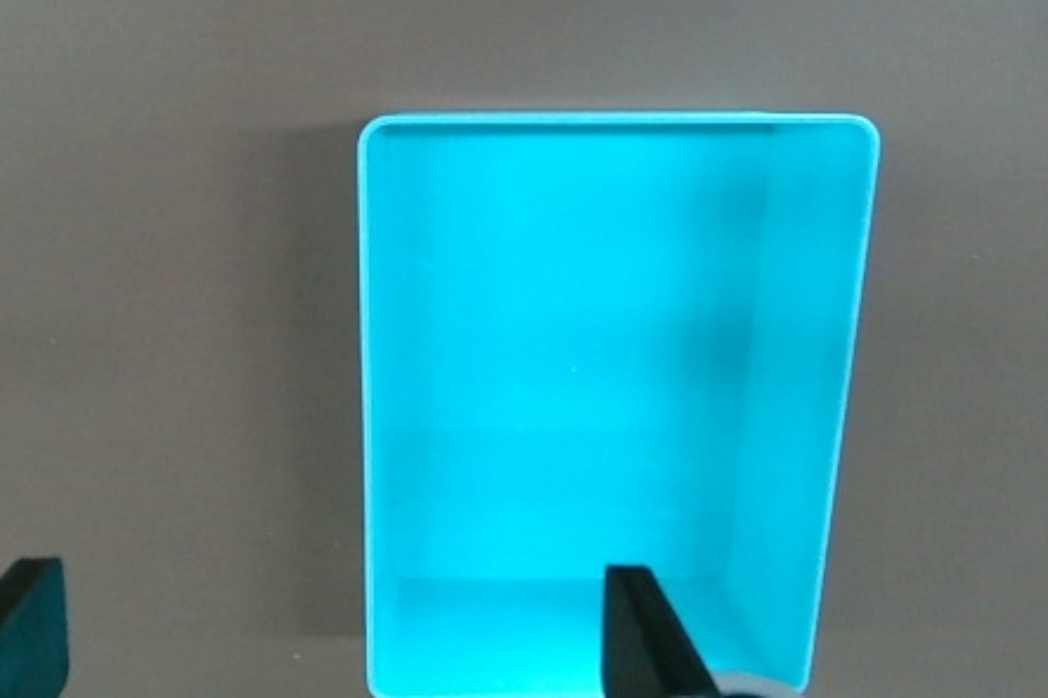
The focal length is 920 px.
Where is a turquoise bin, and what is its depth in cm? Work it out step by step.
Position in the image: (611, 301)
Edge pixels: (365, 409), (843, 409)
Apparent span = 843 - 365 = 478 px
Actual span ≈ 26.2 cm
Distance = focal length × actual span / apparent span = 920 × 26.2 / 478 = 50.4 cm
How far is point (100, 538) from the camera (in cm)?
58.1
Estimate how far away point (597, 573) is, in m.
0.585
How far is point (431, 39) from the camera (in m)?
0.506
